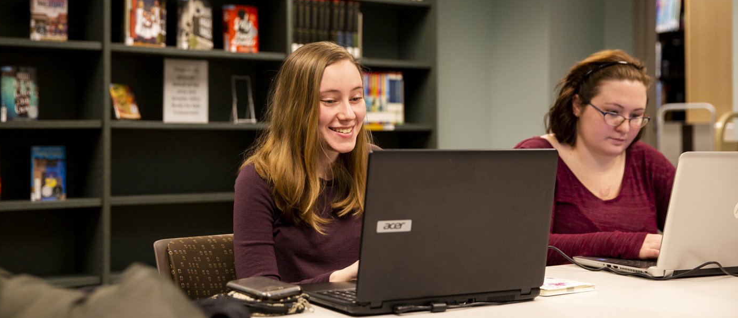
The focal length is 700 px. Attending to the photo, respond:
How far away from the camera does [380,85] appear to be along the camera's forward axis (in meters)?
3.66

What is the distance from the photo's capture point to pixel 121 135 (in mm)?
3267

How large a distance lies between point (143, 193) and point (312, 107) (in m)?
1.93

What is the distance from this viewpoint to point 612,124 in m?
2.02

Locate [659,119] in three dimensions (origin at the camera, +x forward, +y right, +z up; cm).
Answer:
(399, 165, 22)

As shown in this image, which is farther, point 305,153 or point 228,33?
point 228,33

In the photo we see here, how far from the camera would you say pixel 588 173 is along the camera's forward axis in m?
2.08

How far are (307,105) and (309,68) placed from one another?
9cm

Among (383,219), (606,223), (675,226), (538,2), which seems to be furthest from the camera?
(538,2)

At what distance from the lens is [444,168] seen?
1.10 meters

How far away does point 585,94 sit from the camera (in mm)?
2096

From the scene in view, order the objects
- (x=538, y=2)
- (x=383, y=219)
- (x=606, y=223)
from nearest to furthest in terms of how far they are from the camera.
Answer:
(x=383, y=219), (x=606, y=223), (x=538, y=2)

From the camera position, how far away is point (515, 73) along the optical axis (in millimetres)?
4155

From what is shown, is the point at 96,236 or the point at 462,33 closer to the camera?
the point at 96,236

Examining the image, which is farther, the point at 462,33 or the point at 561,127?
the point at 462,33

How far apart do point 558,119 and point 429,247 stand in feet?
3.94

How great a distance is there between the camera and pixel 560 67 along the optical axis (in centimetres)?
399

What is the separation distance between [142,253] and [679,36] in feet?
14.1

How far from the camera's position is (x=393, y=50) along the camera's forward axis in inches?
156

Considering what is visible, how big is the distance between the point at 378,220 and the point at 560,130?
4.14 feet

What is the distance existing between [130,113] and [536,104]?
2208 millimetres

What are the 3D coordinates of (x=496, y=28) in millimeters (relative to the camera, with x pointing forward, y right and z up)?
(4275, 775, 793)

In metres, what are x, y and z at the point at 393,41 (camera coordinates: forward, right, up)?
(3.97, 0.14, 0.67)
